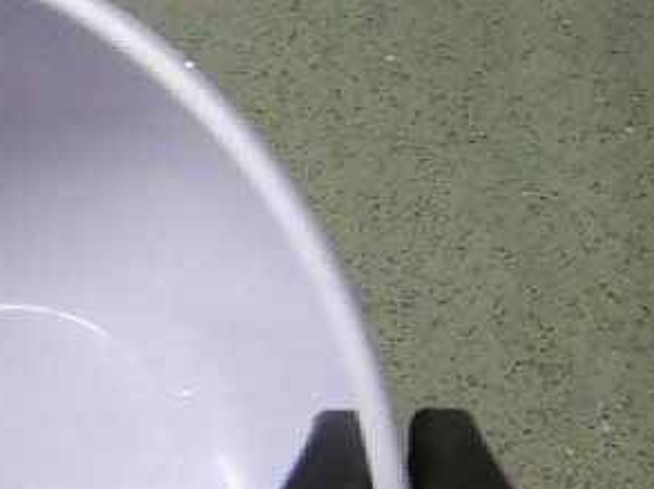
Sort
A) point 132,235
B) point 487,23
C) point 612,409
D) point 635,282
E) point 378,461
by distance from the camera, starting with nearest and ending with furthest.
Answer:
point 378,461, point 132,235, point 612,409, point 635,282, point 487,23

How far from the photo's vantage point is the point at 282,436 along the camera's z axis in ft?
0.501

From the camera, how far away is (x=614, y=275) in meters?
0.509

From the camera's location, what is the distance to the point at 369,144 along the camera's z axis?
0.596 metres

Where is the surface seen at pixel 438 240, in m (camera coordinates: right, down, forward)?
(0.055, -0.002, 0.546)

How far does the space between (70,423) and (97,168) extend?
3.9cm

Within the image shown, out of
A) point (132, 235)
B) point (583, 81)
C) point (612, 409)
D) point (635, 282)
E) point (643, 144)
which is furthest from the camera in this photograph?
point (583, 81)

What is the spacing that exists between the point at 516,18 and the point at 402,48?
68 millimetres

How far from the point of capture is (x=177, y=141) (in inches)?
5.70

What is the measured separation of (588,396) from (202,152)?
36.4cm

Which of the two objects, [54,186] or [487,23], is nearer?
[54,186]

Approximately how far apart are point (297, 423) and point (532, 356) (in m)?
0.358

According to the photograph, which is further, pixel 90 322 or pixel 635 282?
pixel 635 282

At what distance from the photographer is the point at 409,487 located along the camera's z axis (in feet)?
0.337

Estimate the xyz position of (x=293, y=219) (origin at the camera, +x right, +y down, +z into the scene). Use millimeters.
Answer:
(-3, -3, 114)

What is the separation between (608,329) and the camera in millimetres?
492

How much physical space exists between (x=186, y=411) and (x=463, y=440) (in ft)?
0.213

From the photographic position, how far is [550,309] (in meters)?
0.506

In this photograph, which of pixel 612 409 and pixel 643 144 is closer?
pixel 612 409

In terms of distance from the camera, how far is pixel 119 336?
0.166m

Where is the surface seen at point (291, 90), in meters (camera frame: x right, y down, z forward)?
(-0.021, -0.089, 0.636)

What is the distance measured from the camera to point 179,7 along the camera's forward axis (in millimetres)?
706
